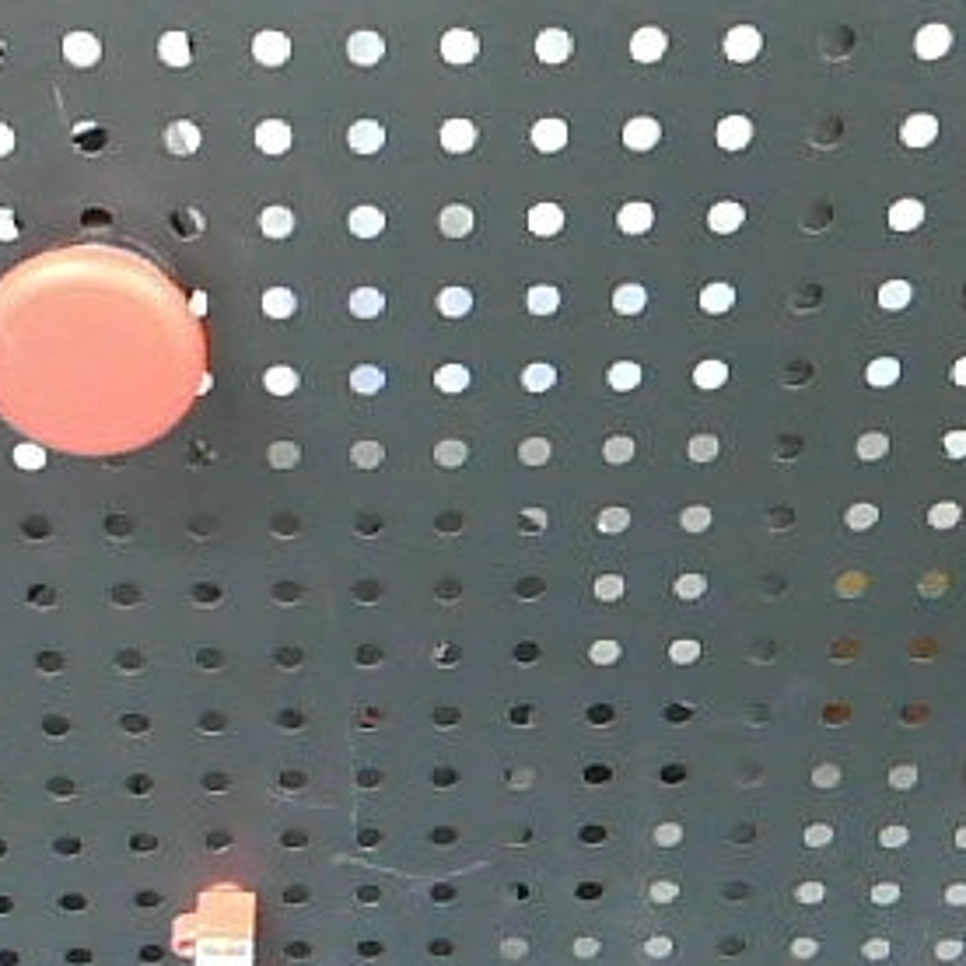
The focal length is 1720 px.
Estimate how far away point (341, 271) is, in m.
0.306
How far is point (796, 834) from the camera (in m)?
0.367
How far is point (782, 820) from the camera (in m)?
0.365
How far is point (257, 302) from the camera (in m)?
0.309
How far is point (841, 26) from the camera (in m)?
0.288
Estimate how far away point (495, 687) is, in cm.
34.8
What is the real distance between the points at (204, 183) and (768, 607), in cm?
14.0
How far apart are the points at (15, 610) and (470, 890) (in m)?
0.117
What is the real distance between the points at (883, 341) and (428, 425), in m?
0.085
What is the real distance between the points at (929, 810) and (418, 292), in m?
0.163
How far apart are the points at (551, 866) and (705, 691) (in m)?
0.055
